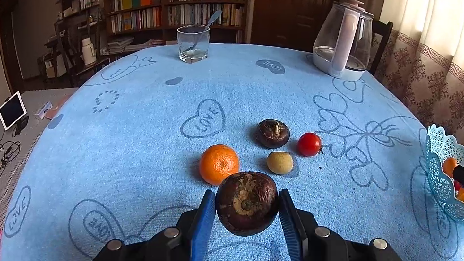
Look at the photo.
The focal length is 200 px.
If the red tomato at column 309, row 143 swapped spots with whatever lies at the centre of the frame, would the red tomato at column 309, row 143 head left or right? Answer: Left
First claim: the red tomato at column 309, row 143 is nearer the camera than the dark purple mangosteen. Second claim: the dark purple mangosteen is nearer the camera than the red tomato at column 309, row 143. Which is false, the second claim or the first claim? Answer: The first claim
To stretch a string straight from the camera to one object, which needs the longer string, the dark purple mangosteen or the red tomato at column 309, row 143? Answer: The red tomato
